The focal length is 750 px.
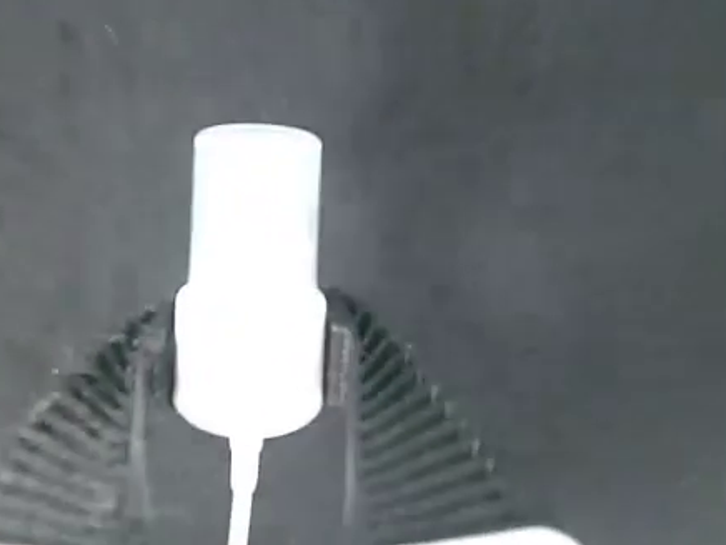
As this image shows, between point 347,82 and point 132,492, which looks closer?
point 132,492

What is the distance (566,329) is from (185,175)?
0.091 meters

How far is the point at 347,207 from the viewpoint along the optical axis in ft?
0.509

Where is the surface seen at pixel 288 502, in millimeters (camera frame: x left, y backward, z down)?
(18, -187, 56)

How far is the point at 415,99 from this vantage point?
14.6 centimetres

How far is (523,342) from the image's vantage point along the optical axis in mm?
174

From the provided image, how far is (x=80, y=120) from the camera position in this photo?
0.464 ft

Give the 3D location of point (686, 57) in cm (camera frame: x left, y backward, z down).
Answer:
(-6.1, -14.6, -4.1)

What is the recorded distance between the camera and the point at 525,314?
6.70 inches

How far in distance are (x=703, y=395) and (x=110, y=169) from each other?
0.144 m

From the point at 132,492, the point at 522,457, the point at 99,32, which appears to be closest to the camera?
the point at 132,492

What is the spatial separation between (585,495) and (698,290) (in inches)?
2.35

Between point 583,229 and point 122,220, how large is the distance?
9.7 centimetres

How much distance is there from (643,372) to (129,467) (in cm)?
12.6

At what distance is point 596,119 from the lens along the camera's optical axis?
0.151 metres

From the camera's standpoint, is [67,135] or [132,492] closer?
[132,492]

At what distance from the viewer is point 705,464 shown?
0.193m

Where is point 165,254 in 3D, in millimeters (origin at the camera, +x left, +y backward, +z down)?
(42, -157, -4)

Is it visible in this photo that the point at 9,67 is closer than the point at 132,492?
No

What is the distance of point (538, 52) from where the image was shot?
0.470ft

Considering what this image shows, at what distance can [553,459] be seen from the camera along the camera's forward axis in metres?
0.189

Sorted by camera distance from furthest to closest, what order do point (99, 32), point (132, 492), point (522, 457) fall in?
point (522, 457), point (99, 32), point (132, 492)
